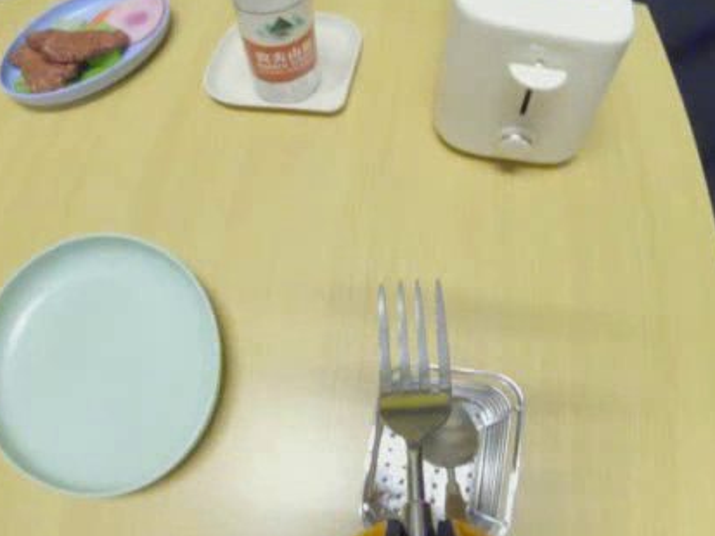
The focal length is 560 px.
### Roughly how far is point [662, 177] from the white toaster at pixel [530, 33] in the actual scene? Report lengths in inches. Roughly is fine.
approx. 9in

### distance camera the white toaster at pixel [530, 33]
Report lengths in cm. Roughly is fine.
approx. 30cm

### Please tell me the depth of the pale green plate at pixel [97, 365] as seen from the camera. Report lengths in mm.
approx. 365mm

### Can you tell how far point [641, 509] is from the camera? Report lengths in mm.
approx. 311mm

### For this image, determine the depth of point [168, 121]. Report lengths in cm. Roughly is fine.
approx. 47cm

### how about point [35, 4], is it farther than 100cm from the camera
no

